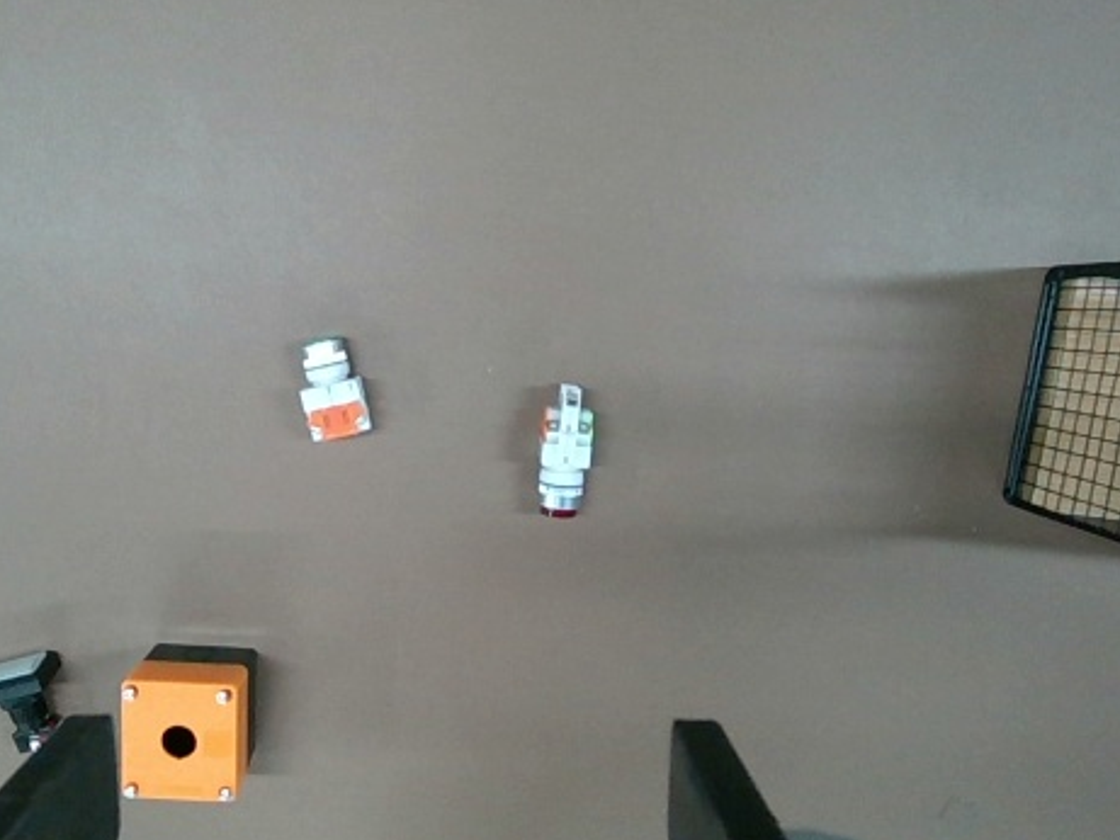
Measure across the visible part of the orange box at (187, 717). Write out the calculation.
True span ≈ 9.7 cm
Opposite edges: (184, 800), (190, 647)
Span in pixels = √((190 − 184)² + (800 − 647)²) = 153 px
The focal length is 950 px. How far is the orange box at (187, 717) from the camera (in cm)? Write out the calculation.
Depth = focal length × true span ÷ span in pixels = 950 × 9.7 ÷ 153 = 60.2 cm
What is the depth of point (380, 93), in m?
0.59
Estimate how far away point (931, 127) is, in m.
0.60
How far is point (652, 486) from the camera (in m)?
0.62
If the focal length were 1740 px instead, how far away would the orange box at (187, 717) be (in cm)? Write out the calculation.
Depth = focal length × true span ÷ span in pixels = 1740 × 9.7 ÷ 153 = 110.3 cm
